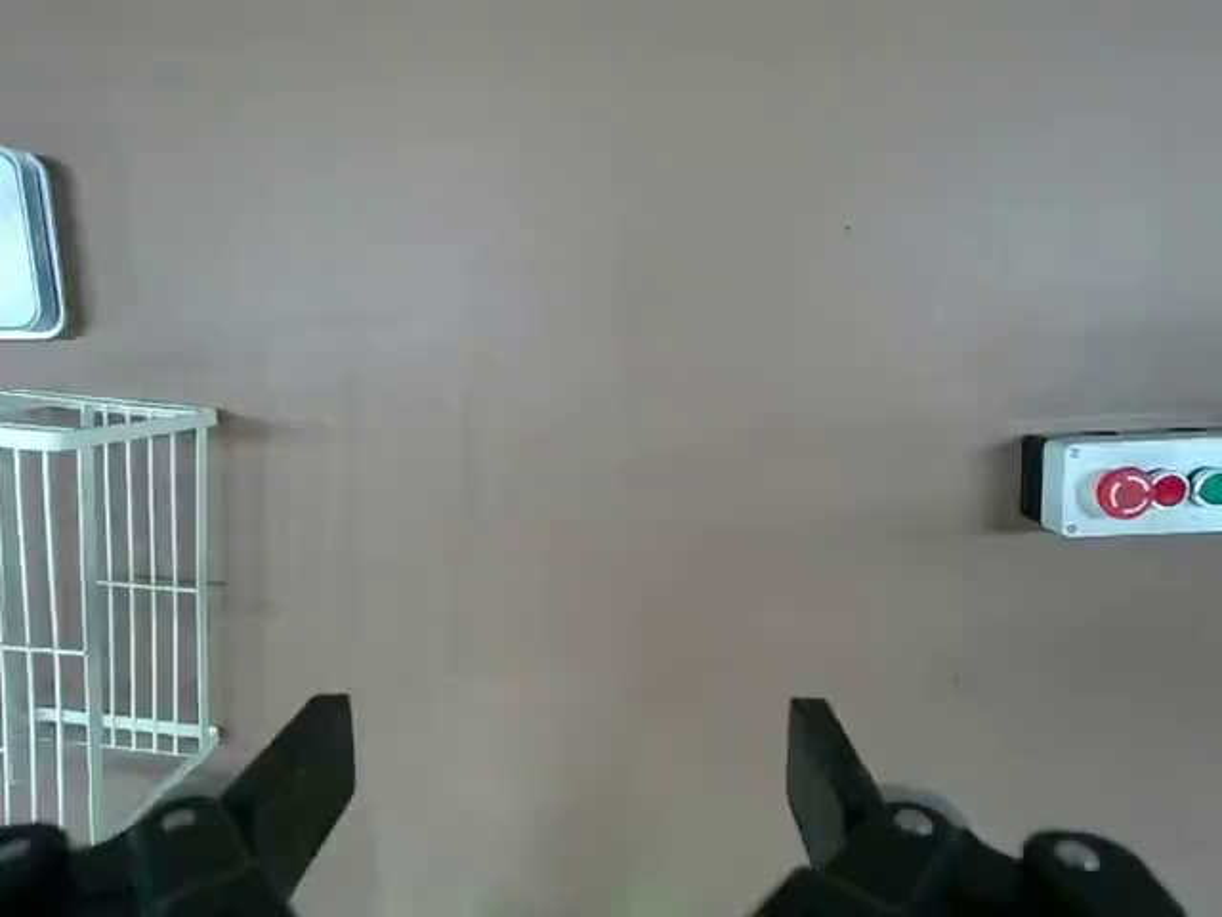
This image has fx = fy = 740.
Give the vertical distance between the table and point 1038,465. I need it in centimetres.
2.9
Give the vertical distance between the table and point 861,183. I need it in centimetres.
0.0
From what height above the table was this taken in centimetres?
62.0
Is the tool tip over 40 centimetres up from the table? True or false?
True
